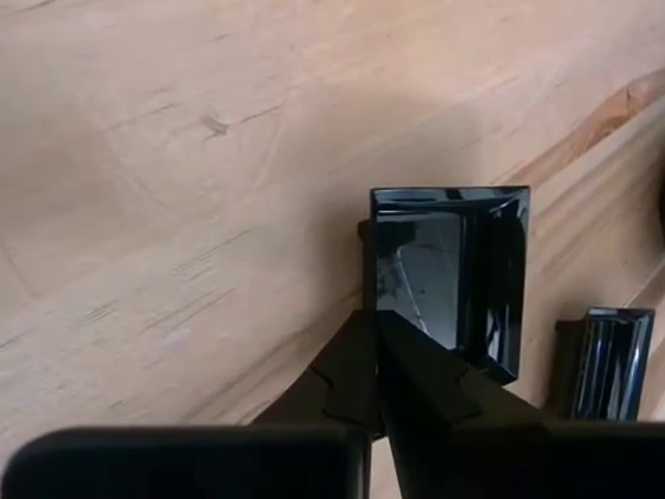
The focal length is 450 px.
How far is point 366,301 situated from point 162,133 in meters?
0.059

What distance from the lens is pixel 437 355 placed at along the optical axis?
7.8 centimetres

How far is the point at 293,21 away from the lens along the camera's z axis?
0.103 m

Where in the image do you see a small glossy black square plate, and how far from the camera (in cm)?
(446, 279), 11.6 cm

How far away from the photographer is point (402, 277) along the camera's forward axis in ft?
0.361

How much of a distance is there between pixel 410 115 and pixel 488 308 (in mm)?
58

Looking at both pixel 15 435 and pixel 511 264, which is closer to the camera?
pixel 15 435

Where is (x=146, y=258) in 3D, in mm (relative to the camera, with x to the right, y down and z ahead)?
(-38, 2, 91)

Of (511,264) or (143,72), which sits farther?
(511,264)

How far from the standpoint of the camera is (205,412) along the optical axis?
10.2cm

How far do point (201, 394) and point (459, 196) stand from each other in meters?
0.077

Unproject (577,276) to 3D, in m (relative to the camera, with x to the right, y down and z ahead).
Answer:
(0.103, 0.011, 0.188)

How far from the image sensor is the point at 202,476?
1.40 inches

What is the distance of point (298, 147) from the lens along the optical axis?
10.7 centimetres

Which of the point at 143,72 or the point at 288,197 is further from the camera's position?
the point at 288,197

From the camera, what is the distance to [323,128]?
11.0cm

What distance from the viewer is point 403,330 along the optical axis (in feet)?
0.298
